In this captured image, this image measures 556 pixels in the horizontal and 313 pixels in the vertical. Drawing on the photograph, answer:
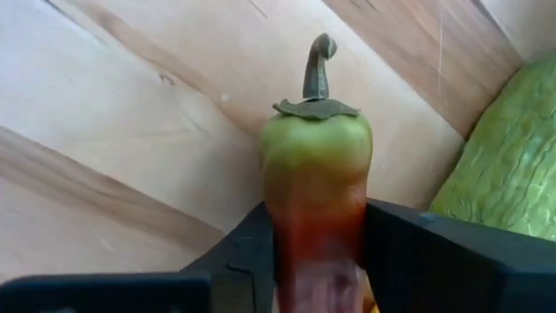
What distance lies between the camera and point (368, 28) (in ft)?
0.36

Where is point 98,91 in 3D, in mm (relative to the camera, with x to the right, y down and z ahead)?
(-54, -19, 90)

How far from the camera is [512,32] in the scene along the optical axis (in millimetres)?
127

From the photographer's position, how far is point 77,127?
0.297 feet

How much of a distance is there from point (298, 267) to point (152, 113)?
2.60 inches

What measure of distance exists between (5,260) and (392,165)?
0.14m

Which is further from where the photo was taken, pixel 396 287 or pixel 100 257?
pixel 100 257

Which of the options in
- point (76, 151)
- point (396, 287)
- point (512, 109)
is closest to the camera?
point (396, 287)

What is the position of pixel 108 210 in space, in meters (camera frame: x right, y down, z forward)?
(-0.057, 0.018, 0.099)

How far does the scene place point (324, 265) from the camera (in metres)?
0.09

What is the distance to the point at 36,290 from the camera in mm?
33

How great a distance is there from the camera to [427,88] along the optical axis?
0.402ft

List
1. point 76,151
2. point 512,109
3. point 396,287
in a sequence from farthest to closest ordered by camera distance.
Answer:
point 512,109 > point 76,151 > point 396,287

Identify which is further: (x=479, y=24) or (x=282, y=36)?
(x=479, y=24)

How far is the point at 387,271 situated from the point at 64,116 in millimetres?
100

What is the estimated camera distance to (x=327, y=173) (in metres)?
0.08

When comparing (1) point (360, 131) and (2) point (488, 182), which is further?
(2) point (488, 182)

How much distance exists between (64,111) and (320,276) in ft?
0.30

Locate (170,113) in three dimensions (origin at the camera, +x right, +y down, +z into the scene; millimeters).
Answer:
(-35, -14, 97)

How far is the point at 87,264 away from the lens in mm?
101

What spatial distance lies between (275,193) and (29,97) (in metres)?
0.07

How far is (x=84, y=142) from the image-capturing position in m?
0.09

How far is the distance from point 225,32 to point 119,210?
69 mm
